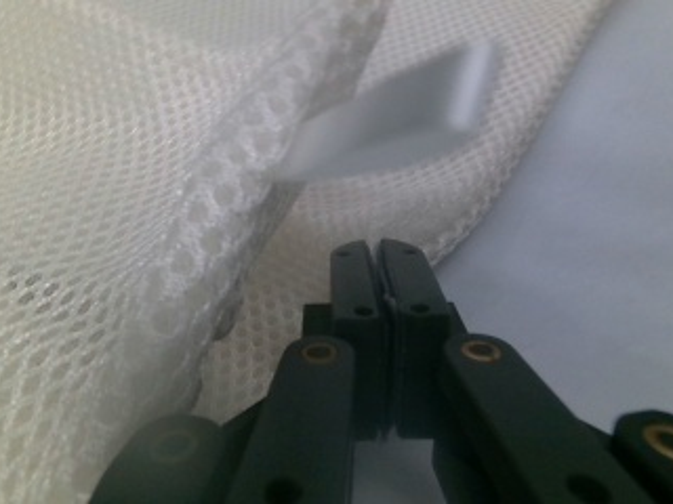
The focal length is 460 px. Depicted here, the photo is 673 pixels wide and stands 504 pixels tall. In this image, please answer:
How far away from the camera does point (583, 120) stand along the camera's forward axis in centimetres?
15.2

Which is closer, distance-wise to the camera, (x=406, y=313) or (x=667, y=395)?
(x=406, y=313)

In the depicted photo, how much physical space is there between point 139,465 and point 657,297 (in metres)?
0.129

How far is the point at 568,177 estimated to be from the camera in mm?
143

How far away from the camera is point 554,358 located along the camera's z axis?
0.385 ft

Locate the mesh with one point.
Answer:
(236, 200)

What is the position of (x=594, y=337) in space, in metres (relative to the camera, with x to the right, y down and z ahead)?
(0.067, 0.022, 0.119)

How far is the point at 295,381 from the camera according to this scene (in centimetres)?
6.3

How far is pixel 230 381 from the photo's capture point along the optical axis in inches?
3.97

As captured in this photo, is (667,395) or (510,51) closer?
(667,395)

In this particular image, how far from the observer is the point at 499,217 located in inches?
5.29

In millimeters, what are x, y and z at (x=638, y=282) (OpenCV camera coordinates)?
(82, 8, 124)

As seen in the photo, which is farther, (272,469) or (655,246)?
(655,246)

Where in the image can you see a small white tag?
[394,118]

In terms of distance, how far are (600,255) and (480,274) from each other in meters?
0.034

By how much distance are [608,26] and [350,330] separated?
0.171 m

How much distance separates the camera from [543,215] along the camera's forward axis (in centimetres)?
13.7

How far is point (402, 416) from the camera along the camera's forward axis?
0.078m
